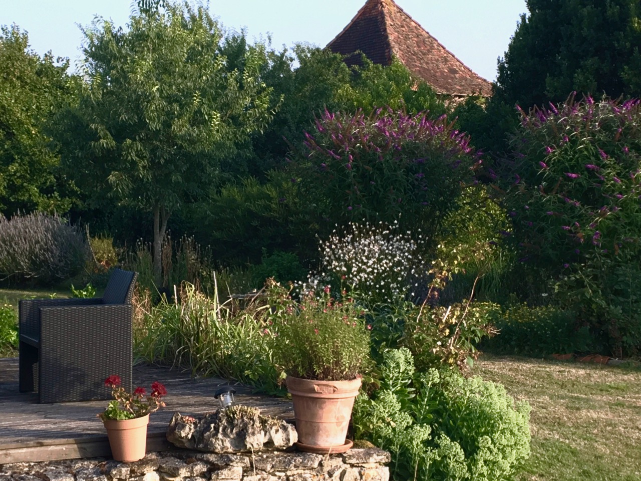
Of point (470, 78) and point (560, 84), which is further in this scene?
point (470, 78)

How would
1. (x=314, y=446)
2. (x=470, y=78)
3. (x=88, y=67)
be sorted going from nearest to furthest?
1. (x=314, y=446)
2. (x=88, y=67)
3. (x=470, y=78)

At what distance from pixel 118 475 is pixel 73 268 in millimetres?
13243

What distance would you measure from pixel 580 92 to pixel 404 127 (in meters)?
5.73

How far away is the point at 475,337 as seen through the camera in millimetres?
5820

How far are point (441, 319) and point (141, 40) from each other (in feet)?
34.4

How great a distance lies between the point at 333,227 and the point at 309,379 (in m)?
7.17

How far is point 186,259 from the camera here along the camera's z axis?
13352mm

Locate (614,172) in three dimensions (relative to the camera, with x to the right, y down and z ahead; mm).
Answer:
(3352, -780, 9258)

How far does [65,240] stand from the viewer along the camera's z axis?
16828 millimetres

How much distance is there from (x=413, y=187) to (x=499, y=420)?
21.7 feet

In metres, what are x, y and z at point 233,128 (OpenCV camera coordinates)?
(-1.60, -2.08, 14.98)

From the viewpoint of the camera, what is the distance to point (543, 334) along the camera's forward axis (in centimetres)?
938

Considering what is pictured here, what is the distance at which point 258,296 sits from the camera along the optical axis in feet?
26.7

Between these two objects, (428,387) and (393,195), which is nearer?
(428,387)

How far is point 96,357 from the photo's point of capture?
527 cm

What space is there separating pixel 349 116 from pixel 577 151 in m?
3.80

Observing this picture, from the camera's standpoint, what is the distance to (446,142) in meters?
11.8

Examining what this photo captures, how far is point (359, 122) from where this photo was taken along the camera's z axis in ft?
38.4

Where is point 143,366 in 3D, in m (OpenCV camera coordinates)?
(-1.48, 1.05, 6.79)

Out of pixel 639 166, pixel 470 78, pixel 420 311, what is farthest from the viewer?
pixel 470 78

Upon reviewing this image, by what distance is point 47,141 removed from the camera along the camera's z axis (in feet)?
56.2

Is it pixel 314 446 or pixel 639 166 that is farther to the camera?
pixel 639 166
